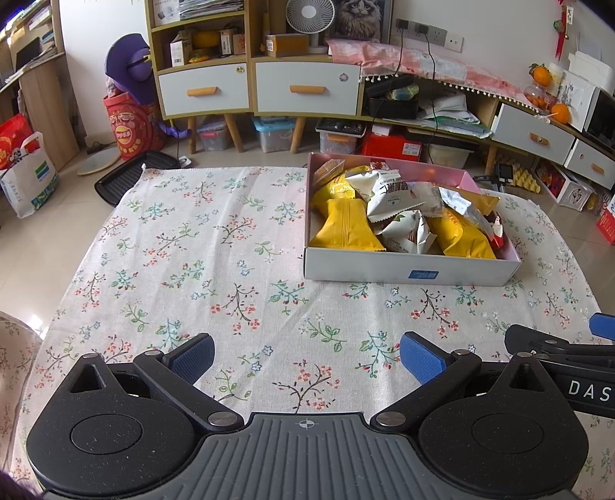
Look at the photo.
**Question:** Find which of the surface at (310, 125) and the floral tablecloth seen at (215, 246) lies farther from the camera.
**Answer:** surface at (310, 125)

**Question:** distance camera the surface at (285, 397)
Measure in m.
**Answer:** 0.220

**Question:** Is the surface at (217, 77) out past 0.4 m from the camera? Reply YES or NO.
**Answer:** YES

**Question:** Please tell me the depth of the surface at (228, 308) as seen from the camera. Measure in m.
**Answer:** 0.275

